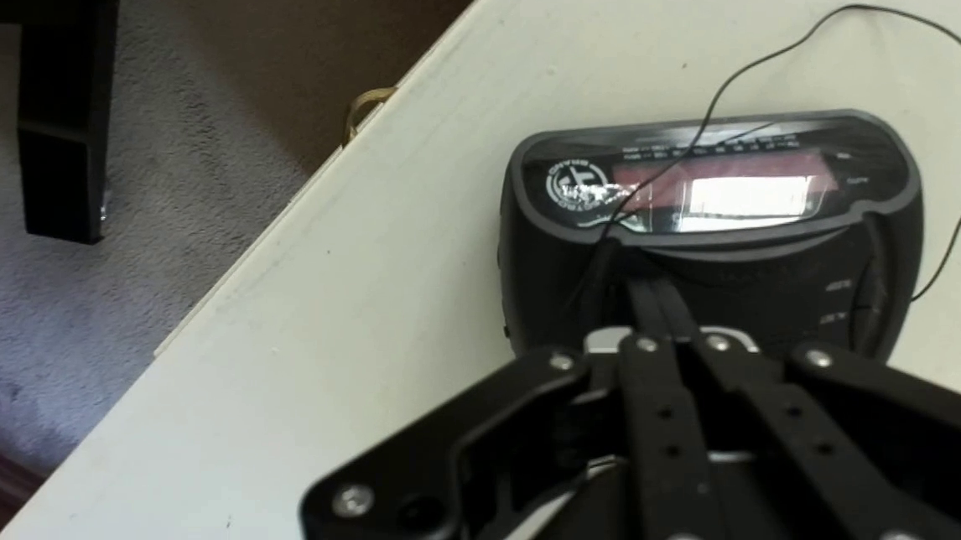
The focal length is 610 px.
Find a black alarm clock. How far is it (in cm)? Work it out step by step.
Position in the image: (776, 224)
Edge pixels: (500, 227), (921, 236)
Size in pixels = sqrt((921 - 500)^2 + (236 - 227)^2) = 421 px
Real size: about 13.5 cm
Depth = focal length * real size / size in pixels = 610 * 13.5 / 421 = 19.6 cm
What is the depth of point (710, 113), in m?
0.213
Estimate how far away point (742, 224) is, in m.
0.184
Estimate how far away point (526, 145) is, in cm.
19.3
